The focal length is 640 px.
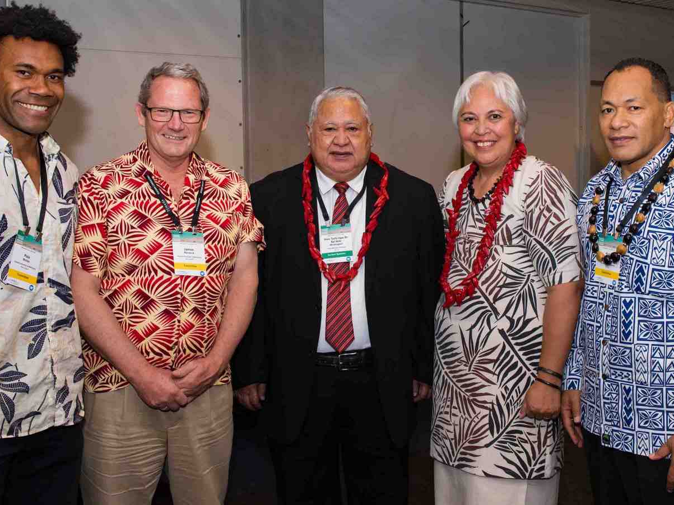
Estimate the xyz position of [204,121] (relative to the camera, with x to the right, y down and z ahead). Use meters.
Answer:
(-0.46, -0.46, 2.20)

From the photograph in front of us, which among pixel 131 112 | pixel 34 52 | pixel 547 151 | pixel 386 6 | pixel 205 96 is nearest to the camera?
pixel 34 52

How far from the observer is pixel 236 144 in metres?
4.71

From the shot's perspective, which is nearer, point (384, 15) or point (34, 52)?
point (34, 52)

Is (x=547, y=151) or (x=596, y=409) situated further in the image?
(x=547, y=151)

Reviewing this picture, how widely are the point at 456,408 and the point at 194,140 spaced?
1288mm

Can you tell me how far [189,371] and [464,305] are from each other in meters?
0.95

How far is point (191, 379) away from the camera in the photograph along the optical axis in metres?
2.00

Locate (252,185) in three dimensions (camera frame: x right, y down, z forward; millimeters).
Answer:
(-337, -269, 2532)

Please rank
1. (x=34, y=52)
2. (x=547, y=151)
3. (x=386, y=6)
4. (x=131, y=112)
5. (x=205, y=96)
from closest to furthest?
(x=34, y=52)
(x=205, y=96)
(x=131, y=112)
(x=386, y=6)
(x=547, y=151)

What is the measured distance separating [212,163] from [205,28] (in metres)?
2.64

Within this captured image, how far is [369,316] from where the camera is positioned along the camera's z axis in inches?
90.1

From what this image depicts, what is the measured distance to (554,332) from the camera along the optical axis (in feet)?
6.77

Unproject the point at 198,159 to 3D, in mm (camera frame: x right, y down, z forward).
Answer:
(-490, -329, 2240)

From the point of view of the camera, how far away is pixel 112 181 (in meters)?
2.03

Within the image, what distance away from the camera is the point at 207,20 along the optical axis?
179 inches

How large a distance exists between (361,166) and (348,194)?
0.12 m

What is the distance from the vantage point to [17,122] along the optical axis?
178 cm

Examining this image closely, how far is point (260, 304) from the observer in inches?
94.9

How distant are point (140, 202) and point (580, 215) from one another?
4.73ft

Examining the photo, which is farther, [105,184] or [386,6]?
[386,6]

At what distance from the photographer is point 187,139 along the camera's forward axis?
6.91 ft

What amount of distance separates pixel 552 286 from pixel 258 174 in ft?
10.1
